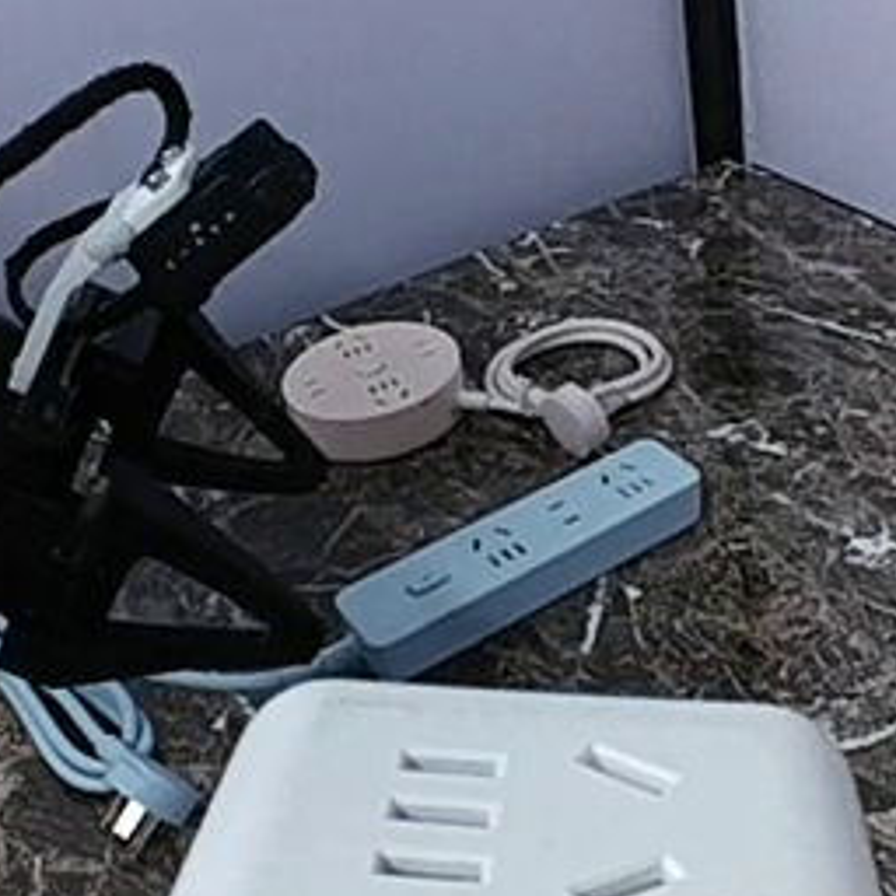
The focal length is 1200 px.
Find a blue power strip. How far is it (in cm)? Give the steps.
Location: (509, 565)
Edge pixels: (500, 508), (548, 602)
Size in the image = √((548 − 500)² + (602 − 508)²) = 106 px
Physical size ≈ 4.8 cm
Distance from the camera = focal length × physical size / size in the image = 1200 × 4.8 / 106 = 54.3 cm
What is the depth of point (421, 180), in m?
0.84
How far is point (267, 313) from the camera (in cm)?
82.4
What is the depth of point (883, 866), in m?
0.39
